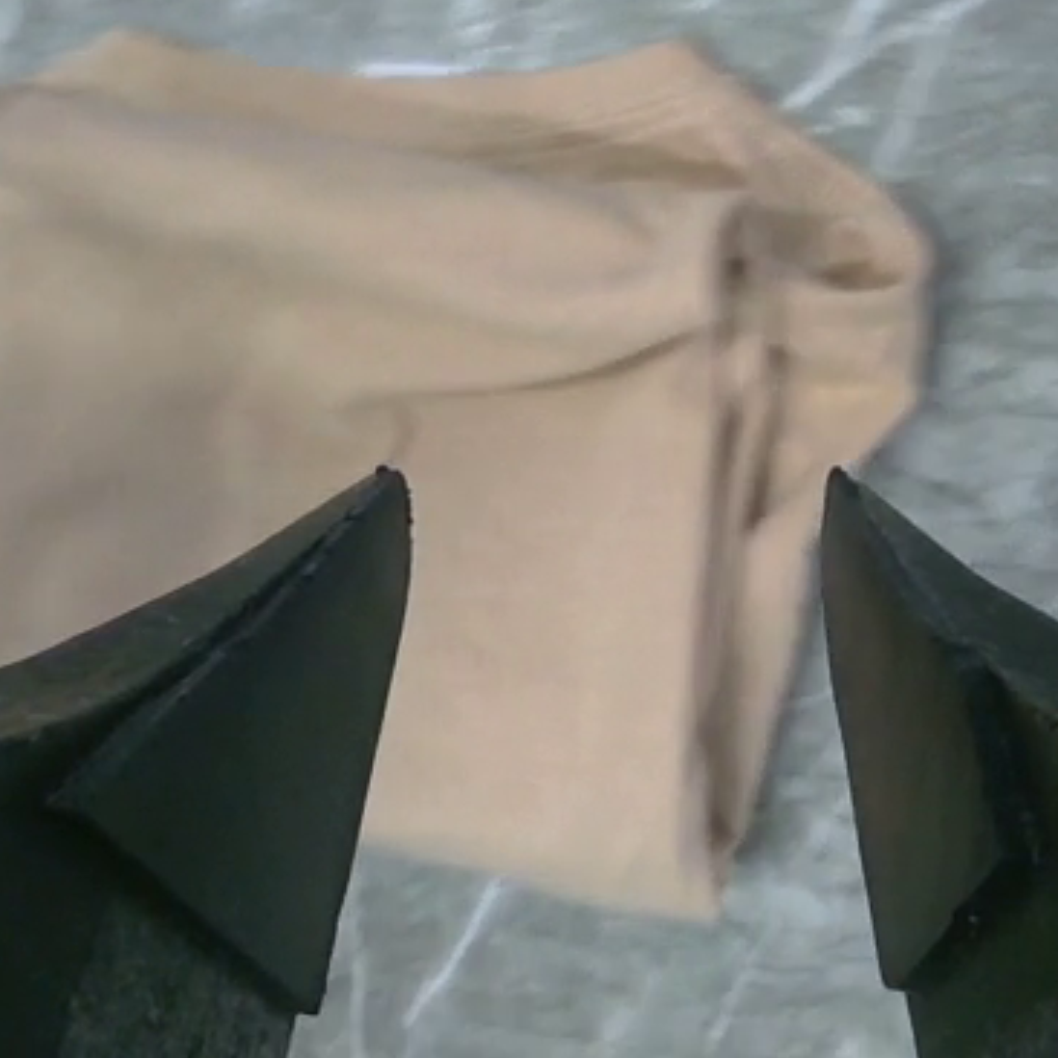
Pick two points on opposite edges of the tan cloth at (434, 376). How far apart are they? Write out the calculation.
Real span ≈ 21.5 cm
Endpoints: (427, 855), (439, 78)
Span in the image = √((439 - 427)² + (855 - 78)²) = 777 px
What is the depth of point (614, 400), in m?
0.285
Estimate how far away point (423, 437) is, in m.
0.308
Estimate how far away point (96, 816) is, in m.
0.067
